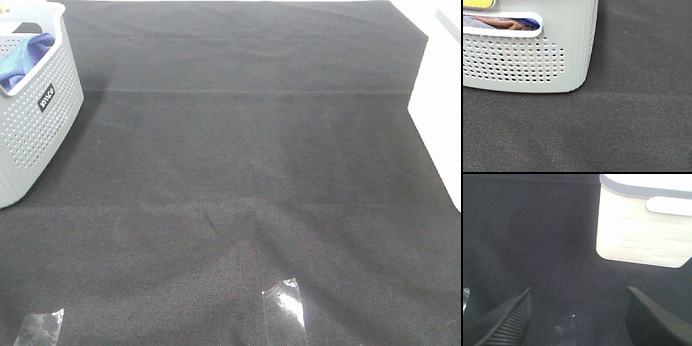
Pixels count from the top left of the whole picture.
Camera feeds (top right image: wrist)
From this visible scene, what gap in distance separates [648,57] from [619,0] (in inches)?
7.27

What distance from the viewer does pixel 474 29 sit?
369 millimetres

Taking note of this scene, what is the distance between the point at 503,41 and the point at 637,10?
349mm

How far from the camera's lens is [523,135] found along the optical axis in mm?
421

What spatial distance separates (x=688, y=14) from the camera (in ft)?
2.040

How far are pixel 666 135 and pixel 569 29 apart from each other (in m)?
0.202

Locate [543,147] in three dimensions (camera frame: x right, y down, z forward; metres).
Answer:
(-0.046, 0.085, 0.408)

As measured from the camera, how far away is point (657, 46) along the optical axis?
1.821 ft

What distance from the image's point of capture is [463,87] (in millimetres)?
478

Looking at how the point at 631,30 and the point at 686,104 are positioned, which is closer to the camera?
the point at 686,104

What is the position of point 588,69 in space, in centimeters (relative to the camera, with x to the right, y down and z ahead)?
(1.9, -2.8, 51.2)

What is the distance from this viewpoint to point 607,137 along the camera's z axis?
0.421 metres

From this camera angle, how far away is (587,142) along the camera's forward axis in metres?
0.415

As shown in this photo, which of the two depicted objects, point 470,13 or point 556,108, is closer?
point 470,13

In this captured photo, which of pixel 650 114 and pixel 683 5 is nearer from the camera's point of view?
pixel 650 114

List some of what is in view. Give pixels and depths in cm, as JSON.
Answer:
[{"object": "basket", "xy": [520, 57], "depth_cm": 40.2}]

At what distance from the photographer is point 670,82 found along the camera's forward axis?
49.5cm

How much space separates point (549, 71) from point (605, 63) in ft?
0.433
